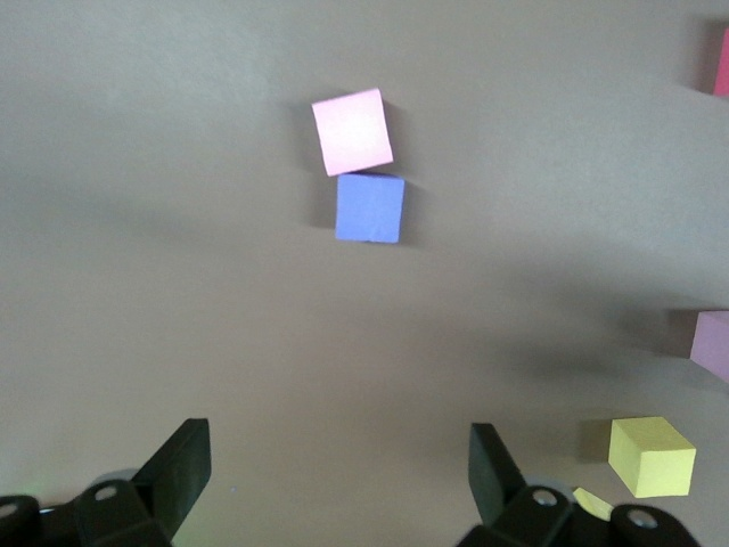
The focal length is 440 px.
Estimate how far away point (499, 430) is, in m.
0.540
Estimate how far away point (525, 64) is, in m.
0.424
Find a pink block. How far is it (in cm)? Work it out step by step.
Location: (350, 120)
Edge pixels: (345, 96), (361, 168)
Span in pixels = √((361 - 345)² + (168 - 96)²) = 74 px
Physical span ≈ 6.2 cm
Distance = focal length × physical span / span in pixels = 440 × 6.2 / 74 = 36.9 cm
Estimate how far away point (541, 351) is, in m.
0.511
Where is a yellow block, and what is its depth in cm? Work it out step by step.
Location: (652, 456)
Edge pixels: (652, 417), (652, 496)
Span in pixels = 496 - 417 = 79 px
Physical span ≈ 8.7 cm
Distance = focal length × physical span / span in pixels = 440 × 8.7 / 79 = 48.5 cm
